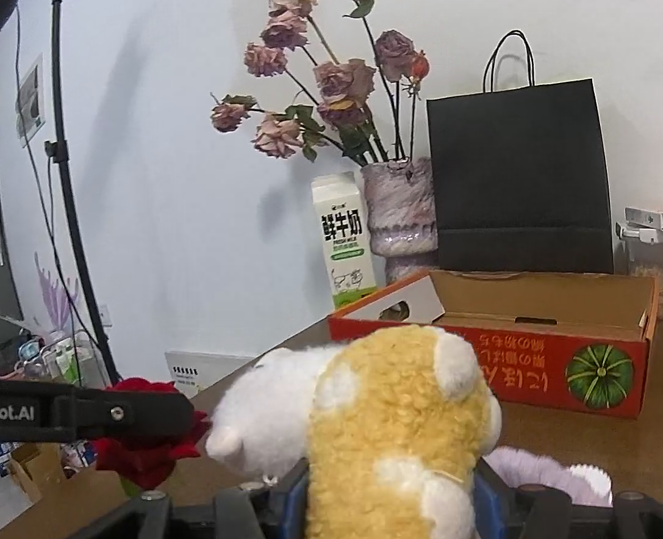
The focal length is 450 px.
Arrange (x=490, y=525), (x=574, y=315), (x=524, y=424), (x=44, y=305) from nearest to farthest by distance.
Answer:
(x=490, y=525)
(x=524, y=424)
(x=574, y=315)
(x=44, y=305)

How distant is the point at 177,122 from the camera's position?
1.094 meters

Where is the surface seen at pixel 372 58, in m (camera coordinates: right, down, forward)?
(0.062, -0.393, 0.772)

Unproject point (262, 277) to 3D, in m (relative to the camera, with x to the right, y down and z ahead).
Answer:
(-0.158, 0.015, 1.038)

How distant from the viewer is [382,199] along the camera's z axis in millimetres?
679

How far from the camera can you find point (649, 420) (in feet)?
0.936

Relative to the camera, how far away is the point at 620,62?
53.6 cm

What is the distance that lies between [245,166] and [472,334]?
75.4cm

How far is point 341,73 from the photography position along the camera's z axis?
574 millimetres

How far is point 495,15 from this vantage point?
0.630 meters

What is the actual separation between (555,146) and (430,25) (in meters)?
0.336

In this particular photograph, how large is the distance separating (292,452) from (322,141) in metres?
0.609

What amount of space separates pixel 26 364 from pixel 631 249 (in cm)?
201.9

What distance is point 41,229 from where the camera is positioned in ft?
5.795

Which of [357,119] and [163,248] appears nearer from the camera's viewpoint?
[357,119]

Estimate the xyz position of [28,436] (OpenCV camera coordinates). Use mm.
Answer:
(-95, 44, 110)

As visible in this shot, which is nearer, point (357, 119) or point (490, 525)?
point (490, 525)

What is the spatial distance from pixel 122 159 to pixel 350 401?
1381 mm

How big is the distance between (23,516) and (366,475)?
0.420 metres

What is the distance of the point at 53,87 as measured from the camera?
735mm

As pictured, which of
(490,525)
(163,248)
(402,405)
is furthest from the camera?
(163,248)

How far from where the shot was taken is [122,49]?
117.8cm

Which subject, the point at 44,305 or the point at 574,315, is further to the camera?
the point at 44,305
